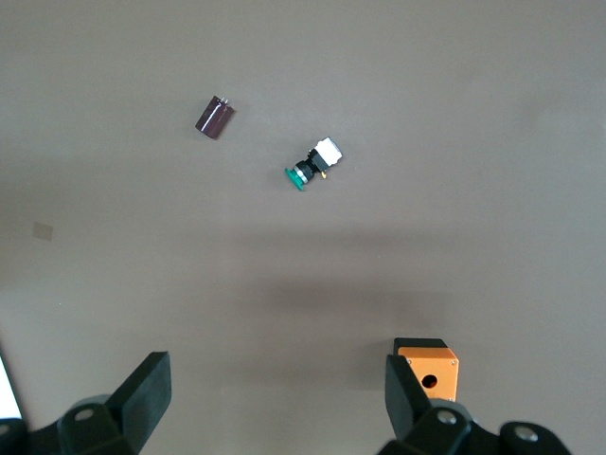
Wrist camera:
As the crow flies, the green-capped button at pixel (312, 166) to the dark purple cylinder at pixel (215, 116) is 15 cm.
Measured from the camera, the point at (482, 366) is 57 cm away.
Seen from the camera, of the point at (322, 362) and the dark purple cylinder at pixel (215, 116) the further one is the point at (322, 362).
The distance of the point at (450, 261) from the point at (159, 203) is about 44 cm.
